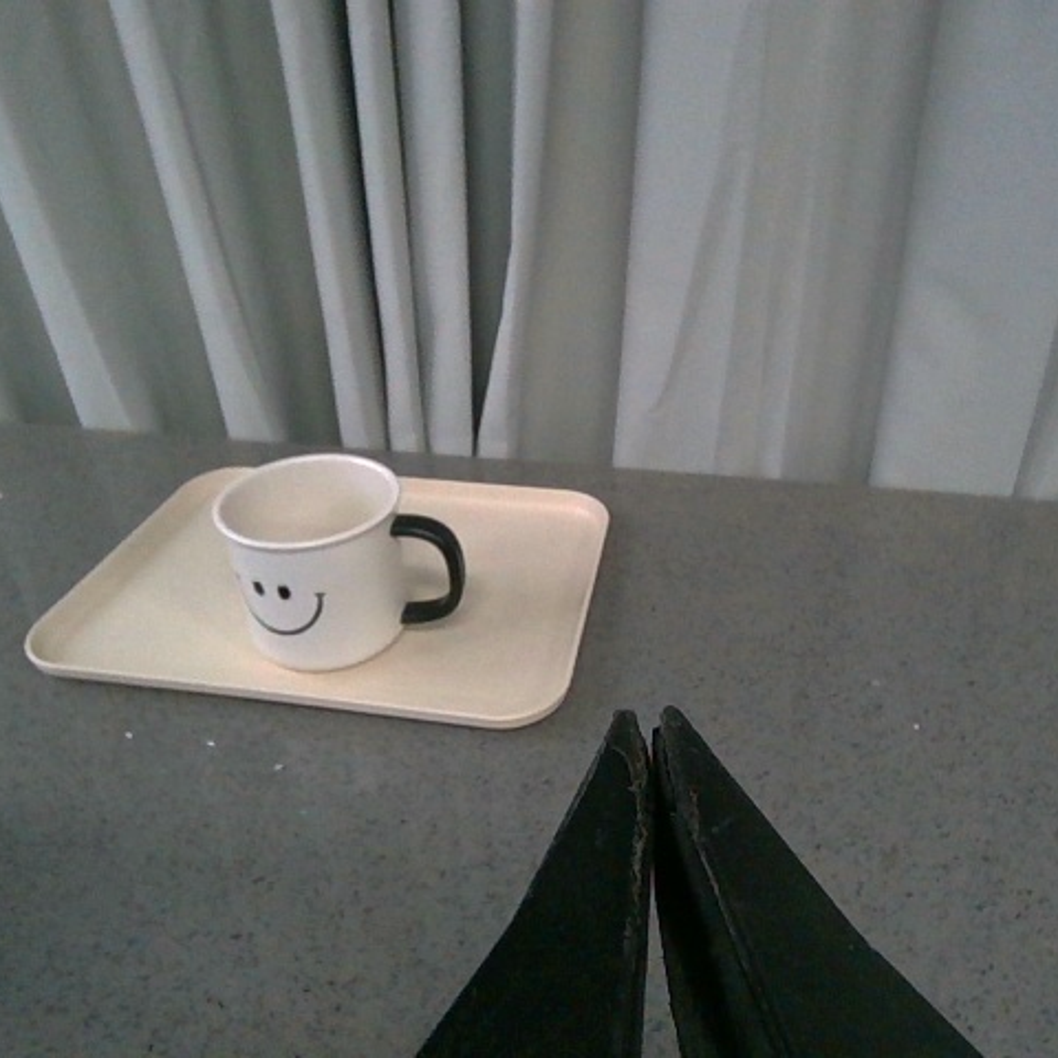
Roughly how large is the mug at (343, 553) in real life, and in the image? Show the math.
Physical size ≈ 10.5 cm
Edges: (242, 586), (441, 522)
Apparent size = √((441 - 242)² + (586 - 522)²) = 209 px
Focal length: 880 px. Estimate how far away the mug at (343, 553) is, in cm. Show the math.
Distance = focal length · physical size / apparent size = 880 · 10.5 / 209 = 44.2 cm
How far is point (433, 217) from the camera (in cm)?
58.1
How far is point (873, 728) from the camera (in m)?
0.44
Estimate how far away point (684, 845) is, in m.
0.08
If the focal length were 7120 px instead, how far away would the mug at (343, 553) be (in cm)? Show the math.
Distance = focal length · physical size / apparent size = 7120 · 10.5 / 209 = 357.7 cm
